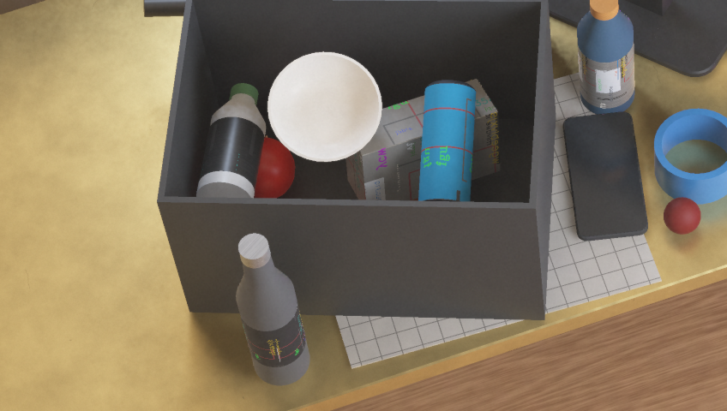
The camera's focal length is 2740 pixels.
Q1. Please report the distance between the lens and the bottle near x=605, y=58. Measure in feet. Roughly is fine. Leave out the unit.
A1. 10

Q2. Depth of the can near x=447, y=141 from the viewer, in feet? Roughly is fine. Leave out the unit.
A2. 9

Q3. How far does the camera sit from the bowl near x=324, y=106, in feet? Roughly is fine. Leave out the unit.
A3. 9

